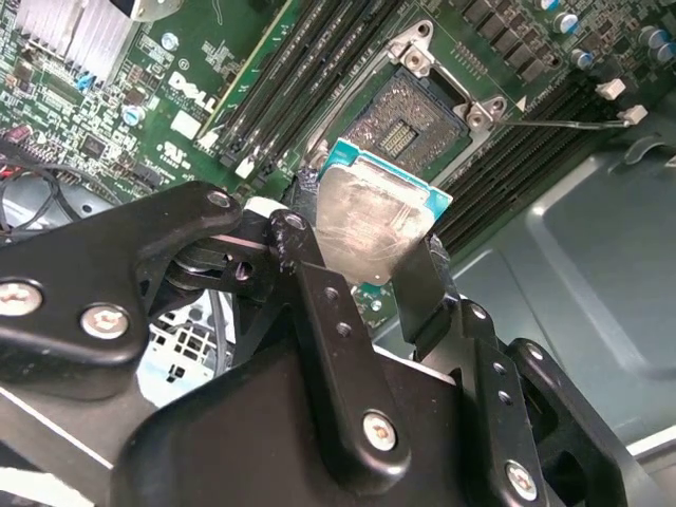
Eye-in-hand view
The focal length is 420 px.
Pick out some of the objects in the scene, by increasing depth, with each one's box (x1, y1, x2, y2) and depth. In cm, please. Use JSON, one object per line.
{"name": "silver heatsink", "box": [16, 0, 137, 82], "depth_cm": 19.5}
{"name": "green motherboard", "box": [0, 0, 676, 201], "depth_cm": 20.3}
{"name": "black RAM slot", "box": [268, 0, 403, 161], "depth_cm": 20.6}
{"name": "black RAM slot", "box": [238, 1, 342, 142], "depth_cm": 21.0}
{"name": "black RAM slot", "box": [224, 1, 337, 132], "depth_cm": 21.0}
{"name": "black RAM slot", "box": [260, 0, 373, 148], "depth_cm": 21.6}

